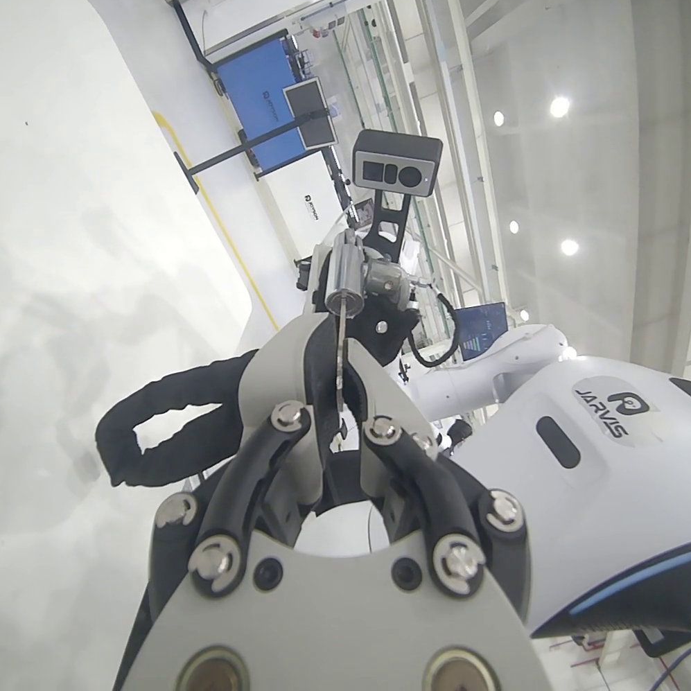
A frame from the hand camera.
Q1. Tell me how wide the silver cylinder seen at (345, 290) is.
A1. 0.7 inches

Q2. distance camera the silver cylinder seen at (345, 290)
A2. 6.4 inches

